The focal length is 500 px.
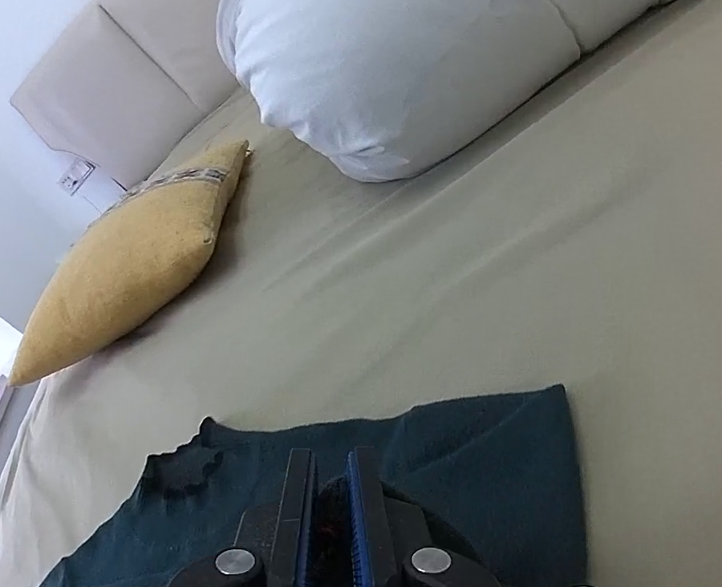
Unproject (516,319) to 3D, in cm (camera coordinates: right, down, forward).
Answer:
(9.1, 1.4, 28.3)

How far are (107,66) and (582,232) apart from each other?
184.4 cm

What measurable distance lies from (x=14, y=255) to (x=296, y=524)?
8.359 ft

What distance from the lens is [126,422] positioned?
0.515 metres

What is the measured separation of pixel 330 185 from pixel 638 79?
361 mm

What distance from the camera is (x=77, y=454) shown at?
55.5 centimetres

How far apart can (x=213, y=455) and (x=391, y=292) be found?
18.7 cm

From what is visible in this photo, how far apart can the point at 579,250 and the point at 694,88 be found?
19.0 centimetres

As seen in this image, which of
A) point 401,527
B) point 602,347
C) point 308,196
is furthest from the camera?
point 308,196

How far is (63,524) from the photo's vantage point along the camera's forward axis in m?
0.460

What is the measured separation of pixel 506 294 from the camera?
0.300 m

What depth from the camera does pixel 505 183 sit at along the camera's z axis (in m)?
0.368

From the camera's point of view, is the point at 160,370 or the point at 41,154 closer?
the point at 160,370

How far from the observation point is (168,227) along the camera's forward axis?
659 mm

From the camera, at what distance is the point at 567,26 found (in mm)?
398

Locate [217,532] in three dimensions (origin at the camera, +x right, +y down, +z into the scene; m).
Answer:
(-0.101, 0.168, 0.311)

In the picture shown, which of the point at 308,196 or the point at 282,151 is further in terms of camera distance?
the point at 282,151

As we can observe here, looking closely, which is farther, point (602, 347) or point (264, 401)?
point (264, 401)

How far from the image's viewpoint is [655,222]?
0.853 feet

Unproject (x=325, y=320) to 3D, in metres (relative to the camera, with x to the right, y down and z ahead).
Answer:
(-0.029, 0.021, 0.399)

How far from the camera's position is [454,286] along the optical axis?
333 mm

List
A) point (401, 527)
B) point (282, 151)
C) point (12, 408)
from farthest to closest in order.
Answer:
1. point (12, 408)
2. point (282, 151)
3. point (401, 527)

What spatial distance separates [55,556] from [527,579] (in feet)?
1.690
